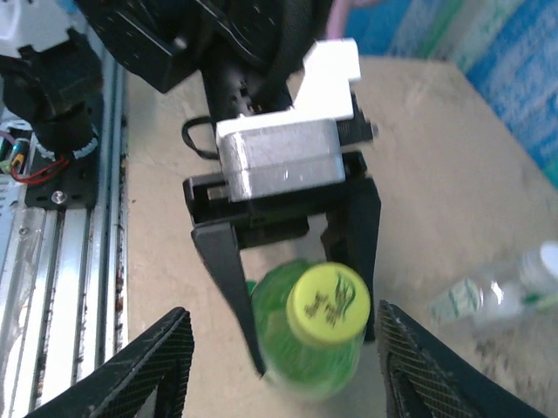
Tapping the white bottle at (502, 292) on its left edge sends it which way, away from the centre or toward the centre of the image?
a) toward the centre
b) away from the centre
b
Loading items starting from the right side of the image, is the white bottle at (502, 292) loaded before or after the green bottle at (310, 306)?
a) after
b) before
b
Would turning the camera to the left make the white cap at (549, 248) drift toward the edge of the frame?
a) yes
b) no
a
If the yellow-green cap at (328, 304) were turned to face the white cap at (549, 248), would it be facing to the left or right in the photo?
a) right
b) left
a
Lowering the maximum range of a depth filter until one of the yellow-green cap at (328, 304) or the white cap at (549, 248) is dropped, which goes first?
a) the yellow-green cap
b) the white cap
b
